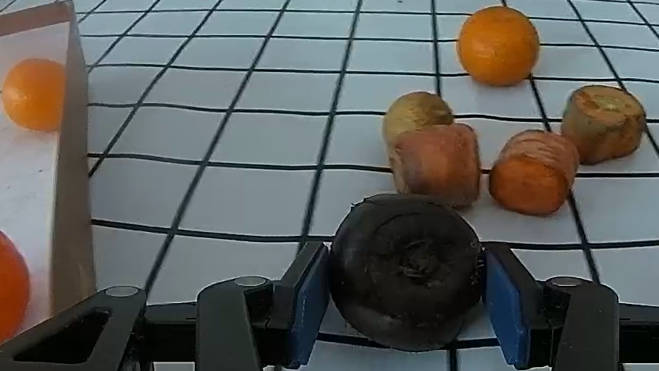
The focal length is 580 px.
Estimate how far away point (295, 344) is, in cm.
9.8
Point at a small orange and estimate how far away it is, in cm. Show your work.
Pixel: (495, 44)
Opposite edges: (456, 46), (539, 46)
Span in pixels = 539 - 456 = 83 px
True span ≈ 3.9 cm
Depth = focal length * true span / span in pixels = 580 * 3.9 / 83 = 27.3 cm
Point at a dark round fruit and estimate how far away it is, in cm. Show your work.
Pixel: (405, 258)
Opposite edges: (391, 347), (421, 196)
Span in pixels = sqrt((421 - 391)^2 + (347 - 196)^2) = 154 px
True span ≈ 3.7 cm
Depth = focal length * true span / span in pixels = 580 * 3.7 / 154 = 13.9 cm
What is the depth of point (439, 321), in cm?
12.8
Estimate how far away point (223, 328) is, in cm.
8.3
